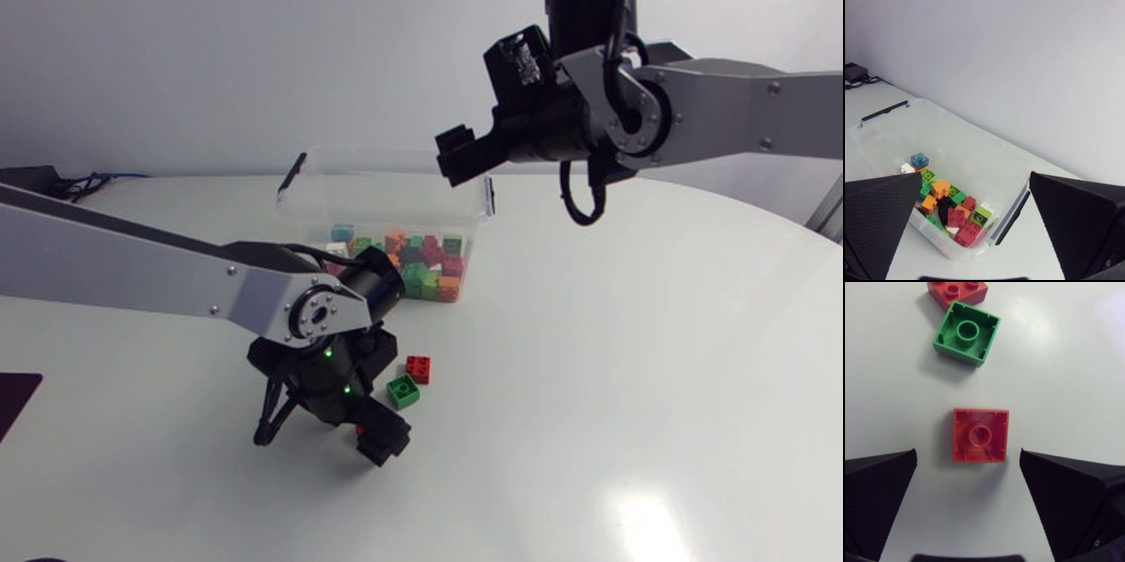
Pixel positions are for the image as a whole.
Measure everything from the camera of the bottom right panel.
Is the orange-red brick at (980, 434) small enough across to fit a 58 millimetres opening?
yes
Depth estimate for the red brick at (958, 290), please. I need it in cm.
9.4 centimetres
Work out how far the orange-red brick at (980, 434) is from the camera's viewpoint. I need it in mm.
105 millimetres
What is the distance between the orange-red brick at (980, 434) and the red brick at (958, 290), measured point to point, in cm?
9.3 centimetres
